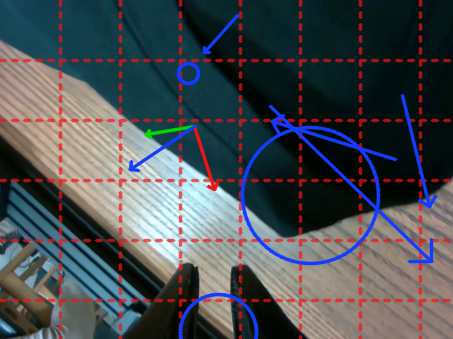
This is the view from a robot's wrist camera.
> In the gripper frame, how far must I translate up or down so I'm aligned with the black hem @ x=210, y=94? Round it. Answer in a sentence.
You need 0.04 meters up.
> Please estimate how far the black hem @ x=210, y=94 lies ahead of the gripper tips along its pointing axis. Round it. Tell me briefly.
Roughly 0.07 meters.
